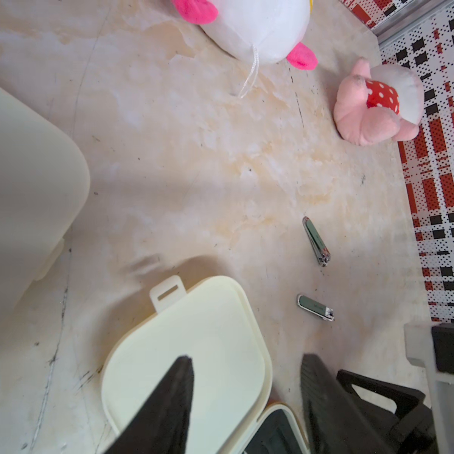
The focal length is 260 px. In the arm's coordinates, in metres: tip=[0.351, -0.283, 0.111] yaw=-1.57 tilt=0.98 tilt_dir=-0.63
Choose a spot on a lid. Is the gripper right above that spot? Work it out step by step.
Lid: pixel (202, 325)
Spot straight below the gripper: (151, 340)
Offset right in the picture ~ 0.037 m
Offset up in the picture ~ 0.006 m
Picture right, in the arm's axes = (cos(yaw), sin(yaw)) = (cos(-1.57), sin(-1.57)) = (0.001, -1.000)
Picture up, in the arm's axes = (-sin(yaw), cos(yaw)) = (1.000, 0.001)
Move = offset right * picture right + offset up * picture up = 0.037 * (0.001, -1.000) + 0.006 * (1.000, 0.001) = (0.006, -0.037) m
Target = tip + move = (0.351, -0.283) + (0.006, -0.037) = (0.357, -0.320) m
Length of the move = sqrt(0.006**2 + (-0.037)**2) = 0.037 m
Lined up (within 0.02 m)? 0.037 >= 0.02, so no
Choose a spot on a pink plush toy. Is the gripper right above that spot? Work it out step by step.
Pink plush toy: pixel (379, 103)
Spot straight below the gripper: (151, 340)
Offset right in the picture ~ 0.246 m
Offset up in the picture ~ 0.249 m
Picture right, in the arm's axes = (cos(yaw), sin(yaw)) = (cos(-1.57), sin(-1.57)) = (0.001, -1.000)
Picture up, in the arm's axes = (-sin(yaw), cos(yaw)) = (1.000, 0.001)
Move = offset right * picture right + offset up * picture up = 0.246 * (0.001, -1.000) + 0.249 * (1.000, 0.001) = (0.249, -0.246) m
Target = tip + move = (0.351, -0.283) + (0.249, -0.246) = (0.600, -0.529) m
Length of the move = sqrt(0.249**2 + (-0.246)**2) = 0.350 m
Lined up (within 0.02 m)? 0.350 >= 0.02, so no
